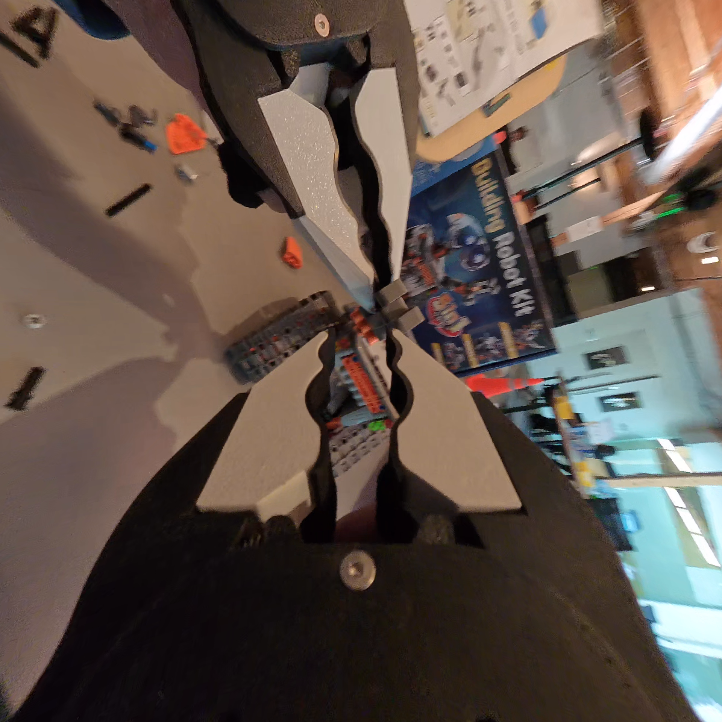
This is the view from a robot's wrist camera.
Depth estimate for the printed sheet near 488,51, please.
324 mm

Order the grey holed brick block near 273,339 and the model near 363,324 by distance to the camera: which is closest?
the model

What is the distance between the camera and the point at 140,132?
254 mm

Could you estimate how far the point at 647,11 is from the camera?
4053 mm

